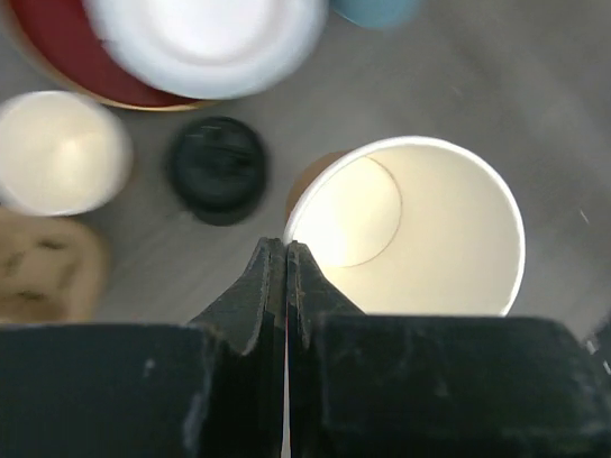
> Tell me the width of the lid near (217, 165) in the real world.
9.6 centimeters.
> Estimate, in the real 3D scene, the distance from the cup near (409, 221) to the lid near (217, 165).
20.7 centimeters.
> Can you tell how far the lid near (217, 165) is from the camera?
37.7 centimeters.
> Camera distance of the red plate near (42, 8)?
42.6 centimeters.
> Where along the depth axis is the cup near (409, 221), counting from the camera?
21.2 centimeters.
